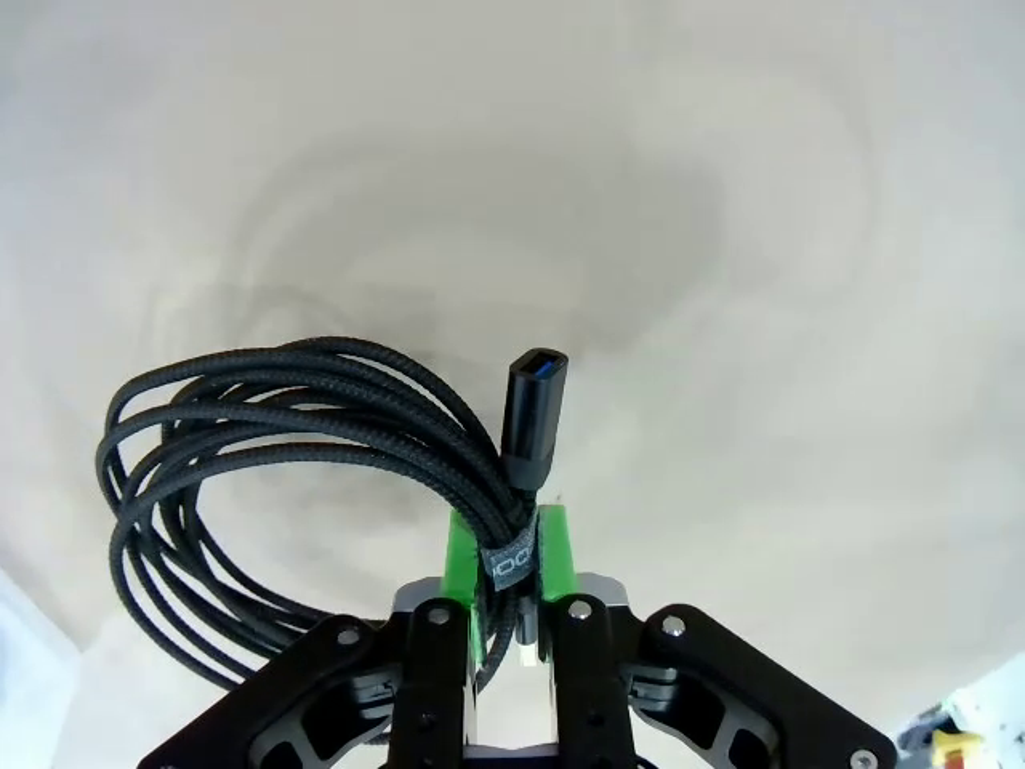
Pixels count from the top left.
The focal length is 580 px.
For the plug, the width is 1.2 centimetres.
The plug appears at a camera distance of 12.6 centimetres.
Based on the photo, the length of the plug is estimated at 3.3 centimetres.
